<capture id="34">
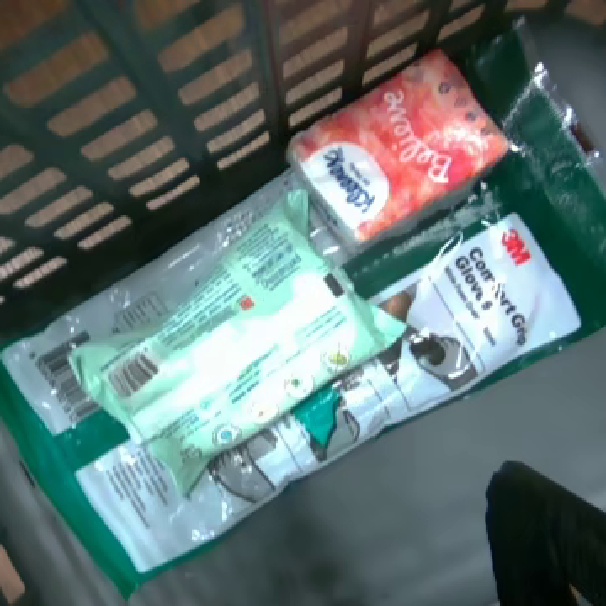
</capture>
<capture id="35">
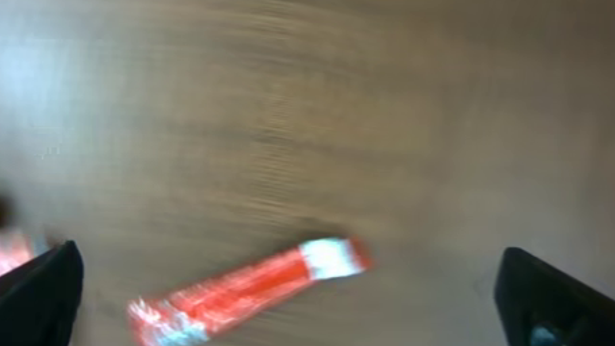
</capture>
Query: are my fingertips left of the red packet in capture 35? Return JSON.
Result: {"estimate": false}
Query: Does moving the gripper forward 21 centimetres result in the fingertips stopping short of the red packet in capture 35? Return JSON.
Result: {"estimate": false}
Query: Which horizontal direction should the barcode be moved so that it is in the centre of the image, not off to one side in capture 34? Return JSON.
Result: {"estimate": "right"}
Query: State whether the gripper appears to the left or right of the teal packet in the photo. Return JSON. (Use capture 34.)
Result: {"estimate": "right"}
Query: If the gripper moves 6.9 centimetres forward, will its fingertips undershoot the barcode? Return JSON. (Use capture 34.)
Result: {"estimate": true}
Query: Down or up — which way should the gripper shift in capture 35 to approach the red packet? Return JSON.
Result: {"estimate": "down"}
